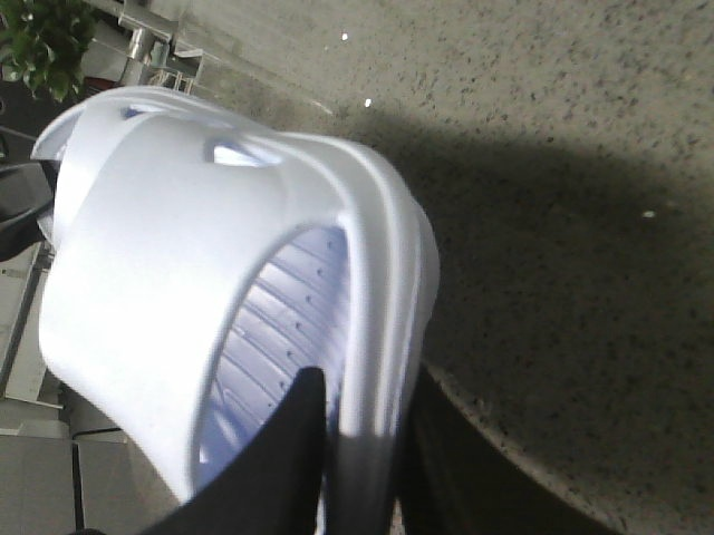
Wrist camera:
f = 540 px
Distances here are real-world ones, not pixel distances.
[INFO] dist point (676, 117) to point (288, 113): 13.1 inches
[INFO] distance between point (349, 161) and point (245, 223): 1.3 inches
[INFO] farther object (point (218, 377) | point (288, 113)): Point (288, 113)
